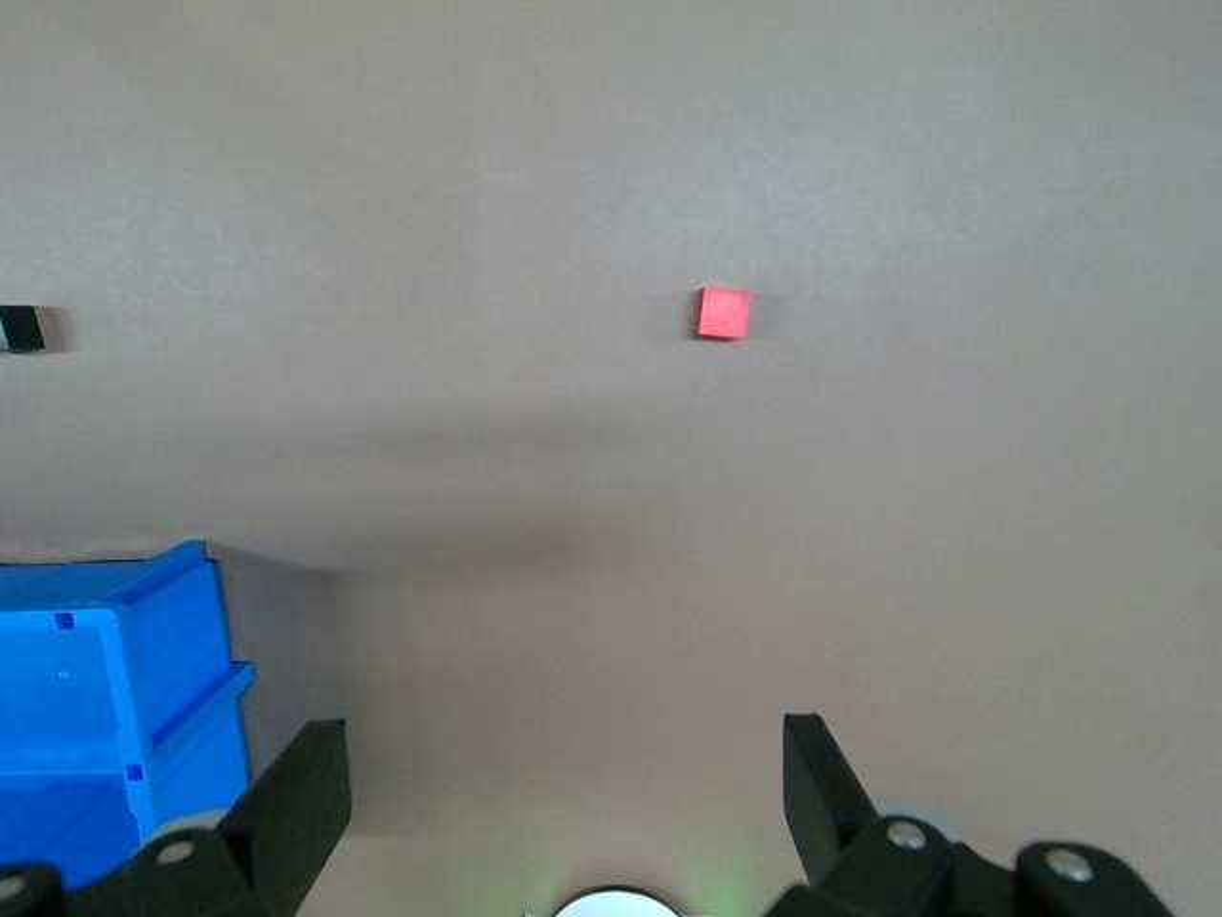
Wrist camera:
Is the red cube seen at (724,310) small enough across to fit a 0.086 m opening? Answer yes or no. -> yes
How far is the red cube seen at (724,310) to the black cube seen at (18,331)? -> roughly 0.564 m
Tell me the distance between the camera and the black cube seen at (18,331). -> roughly 0.590 m
